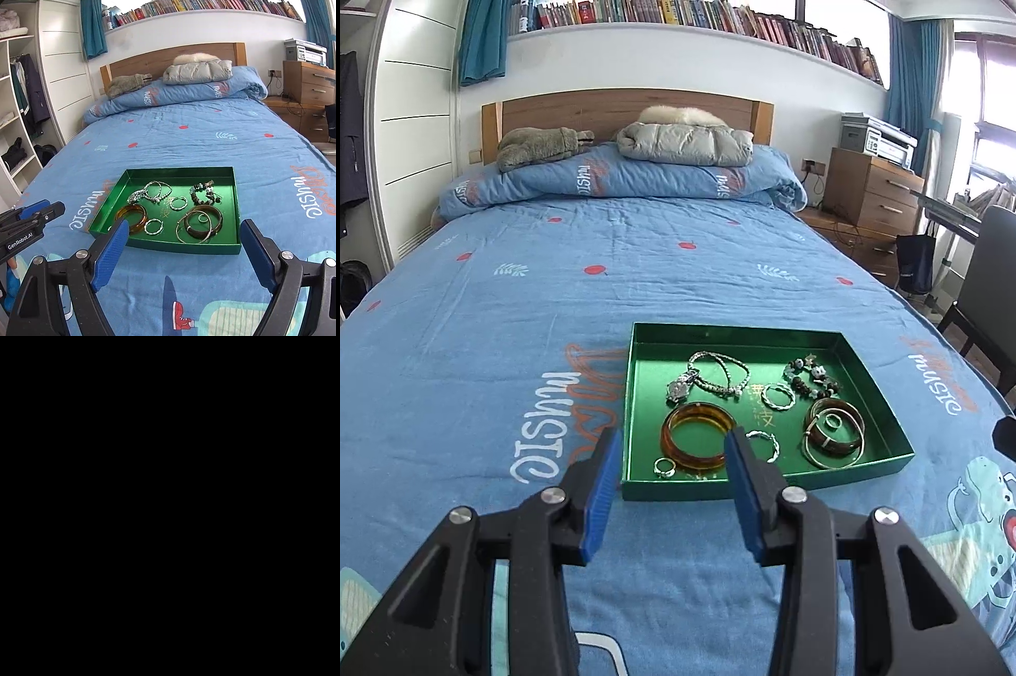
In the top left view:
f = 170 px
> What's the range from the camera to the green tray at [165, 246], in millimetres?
Somewhere near 264 mm.
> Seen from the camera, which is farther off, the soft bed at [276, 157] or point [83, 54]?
The more distant is point [83, 54].
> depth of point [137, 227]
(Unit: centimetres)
About 32 cm from the camera.
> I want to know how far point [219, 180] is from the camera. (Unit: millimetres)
About 405 mm.
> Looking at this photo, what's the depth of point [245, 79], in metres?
Approximately 1.08 m.
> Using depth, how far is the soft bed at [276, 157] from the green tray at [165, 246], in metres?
That's roughly 0.42 m.
